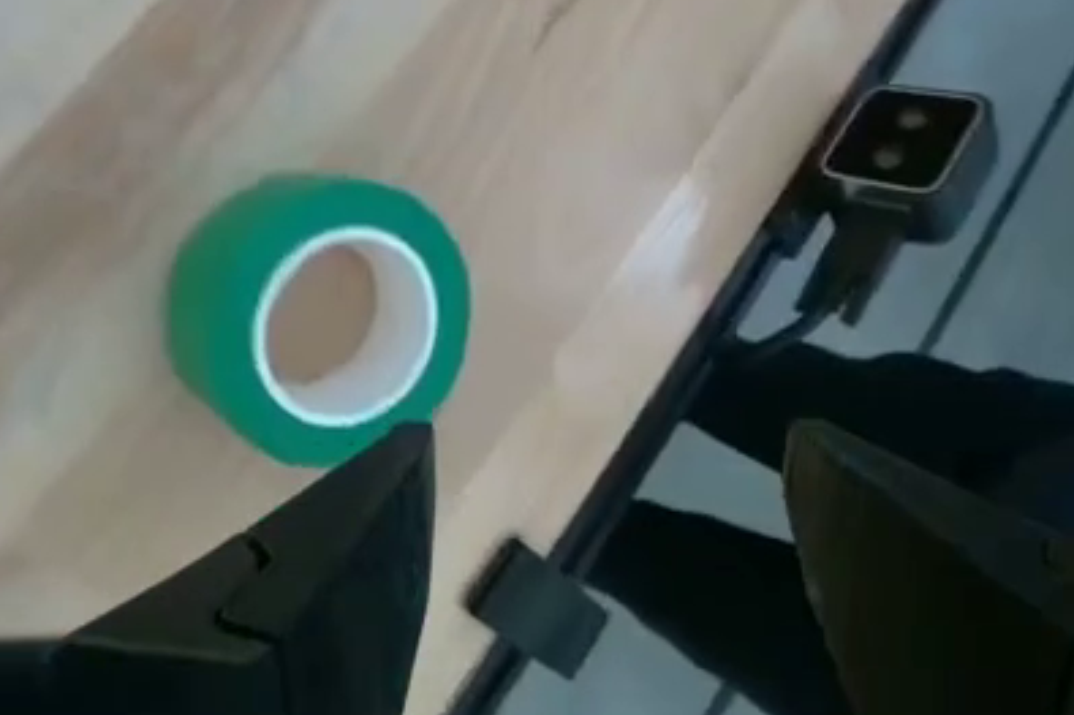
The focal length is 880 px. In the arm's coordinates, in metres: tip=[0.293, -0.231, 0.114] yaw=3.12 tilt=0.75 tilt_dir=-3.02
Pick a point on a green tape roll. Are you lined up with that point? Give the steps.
Green tape roll: at (311, 422)
Spot straight below the gripper: (279, 314)
Offset right in the image: about 0.005 m
Offset up in the image: about -0.024 m
Image right, in the arm's axes = (cos(yaw), sin(yaw)) = (cos(3.12), sin(3.12)) = (-1.000, 0.022)
Image up, in the arm's axes = (-sin(yaw), cos(yaw)) = (-0.022, -1.000)
Move = offset right * image right + offset up * image up = 0.005 * (-1.000, 0.022) + (-0.024) * (-0.022, -1.000) = (-0.004, 0.024) m
Goal = tip + move = (0.293, -0.231) + (-0.004, 0.024) = (0.289, -0.207) m
Length of the move = sqrt((-0.004)^2 + 0.024^2) = 0.024 m
Lined up (within 0.02 m)? 0.024 >= 0.02, so no
